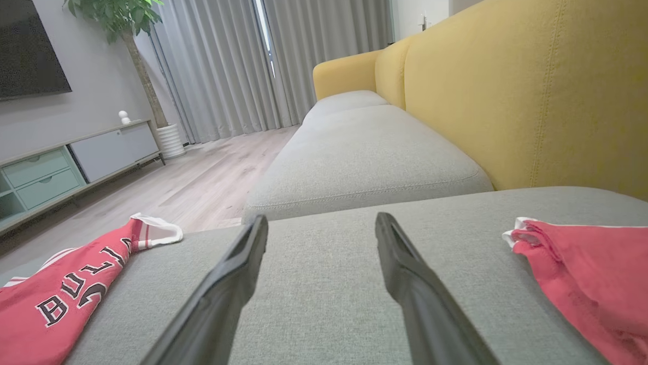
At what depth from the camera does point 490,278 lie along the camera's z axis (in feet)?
0.771

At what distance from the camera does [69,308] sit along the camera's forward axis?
27.7 centimetres

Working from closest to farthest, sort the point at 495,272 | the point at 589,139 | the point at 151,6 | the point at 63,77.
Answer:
the point at 495,272 → the point at 589,139 → the point at 63,77 → the point at 151,6

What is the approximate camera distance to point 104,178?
6.925 feet

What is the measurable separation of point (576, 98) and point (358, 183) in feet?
1.265

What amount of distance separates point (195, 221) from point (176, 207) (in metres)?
0.354

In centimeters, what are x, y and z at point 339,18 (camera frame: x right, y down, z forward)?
(17.1, -187.8, 321.3)

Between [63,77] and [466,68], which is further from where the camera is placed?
[63,77]

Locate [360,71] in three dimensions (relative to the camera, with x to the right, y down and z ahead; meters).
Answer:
(0.335, -1.021, 2.580)

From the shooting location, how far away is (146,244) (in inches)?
16.42

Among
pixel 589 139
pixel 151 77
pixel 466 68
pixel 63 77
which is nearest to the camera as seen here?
pixel 589 139

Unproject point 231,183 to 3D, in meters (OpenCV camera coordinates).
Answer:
(-0.641, 0.005, 1.865)

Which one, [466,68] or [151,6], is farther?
[151,6]

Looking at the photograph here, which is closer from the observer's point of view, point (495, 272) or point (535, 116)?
point (495, 272)

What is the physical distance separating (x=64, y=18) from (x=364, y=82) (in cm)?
275.7

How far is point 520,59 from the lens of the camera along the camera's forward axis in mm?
479

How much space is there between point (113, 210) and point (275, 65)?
97.39 inches

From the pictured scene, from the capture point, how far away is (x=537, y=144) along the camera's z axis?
483 mm

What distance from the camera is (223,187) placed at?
180.9cm

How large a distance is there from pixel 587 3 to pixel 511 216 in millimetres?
348

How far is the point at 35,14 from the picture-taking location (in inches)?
78.36

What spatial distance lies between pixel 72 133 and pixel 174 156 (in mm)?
1001

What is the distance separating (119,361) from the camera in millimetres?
212
